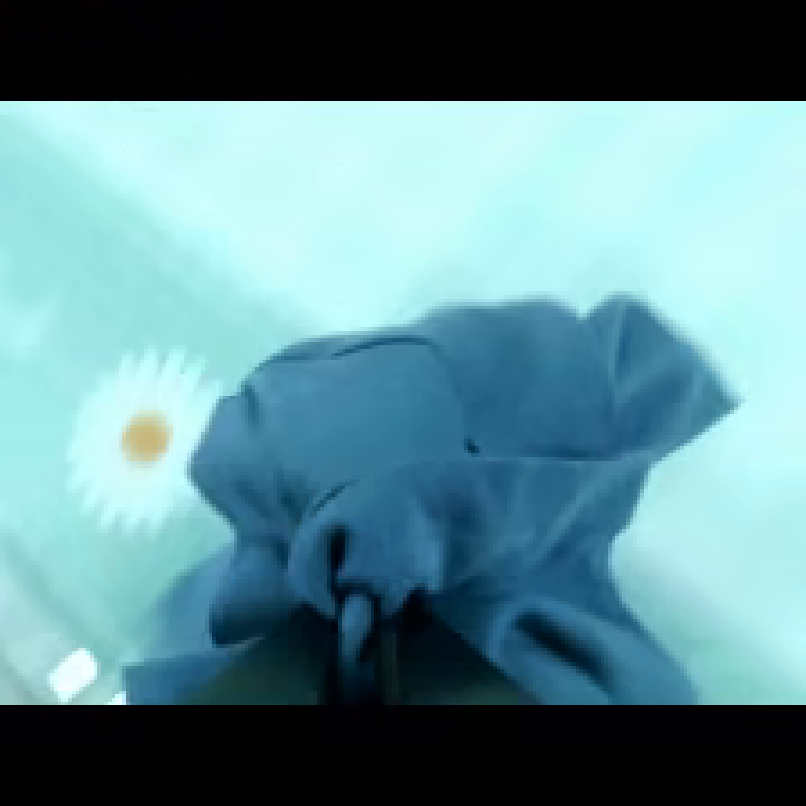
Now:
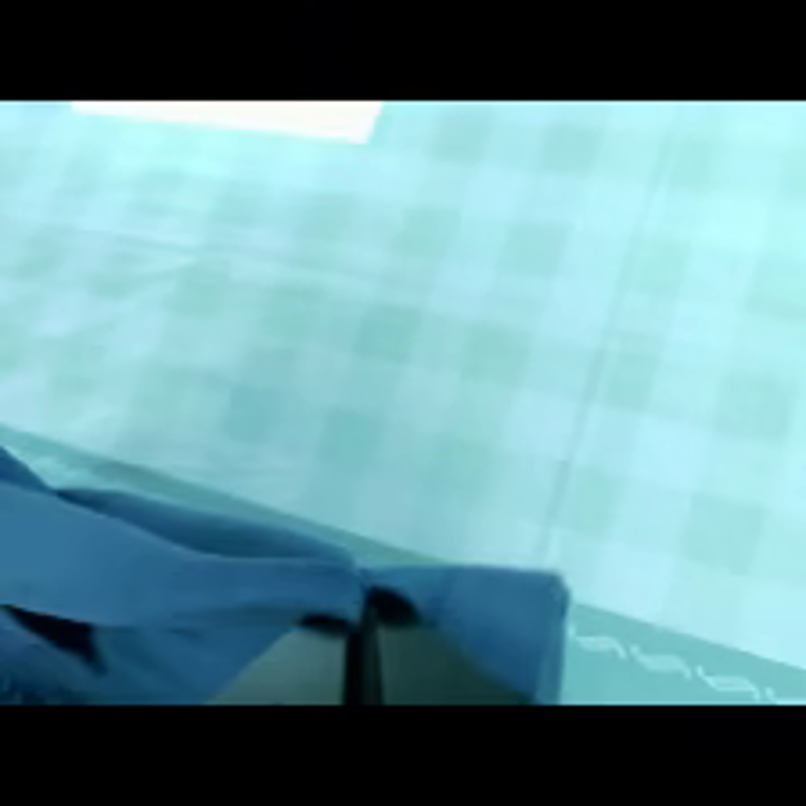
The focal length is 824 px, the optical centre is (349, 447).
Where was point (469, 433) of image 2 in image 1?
[779, 537]
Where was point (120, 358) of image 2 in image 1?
[380, 260]
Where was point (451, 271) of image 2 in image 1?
out of view
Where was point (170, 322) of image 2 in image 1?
[453, 240]
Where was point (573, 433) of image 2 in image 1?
out of view
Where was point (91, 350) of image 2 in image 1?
[349, 237]
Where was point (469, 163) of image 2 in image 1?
out of view
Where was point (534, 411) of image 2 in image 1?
out of view
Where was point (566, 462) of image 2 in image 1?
out of view
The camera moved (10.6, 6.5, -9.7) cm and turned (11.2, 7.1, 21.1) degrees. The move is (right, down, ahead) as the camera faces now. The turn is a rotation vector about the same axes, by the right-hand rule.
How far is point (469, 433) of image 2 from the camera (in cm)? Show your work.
In image 1: (779, 537)
Lens distortion: small
Without the rotation = (779, 537) rotated by (-11.2, -7.1, -21.1) degrees = (698, 552)
Parallax in x = 698 − 469 = 229 px
Pixels from centre = 698 − 349 = 349 px
Depth = (focal length × move right − pixels from centre × move ahead) / parallax = (824 × 10.6 − 349 × (-9.7)) / 229 = (8734.4 − (-3385.3)) / 229 = 12119.7 / 229 = 52.9 cm
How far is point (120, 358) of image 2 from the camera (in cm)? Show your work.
In image 1: (380, 260)
Lens distortion: small
Without the rotation = (380, 260) rotated by (-11.2, -7.1, -21.1) degrees = (241, 440)
Parallax in x = 241 − 120 = 121 px
Pixels from centre = 241 − 349 = -108 px
Depth = (focal length × move right − pixels from centre × move ahead) / parallax = (824 × 10.6 − (-108) × (-9.7)) / 121 = (8734.4 − 1047.6) / 121 = 7686.8 / 121 = 63.5 cm
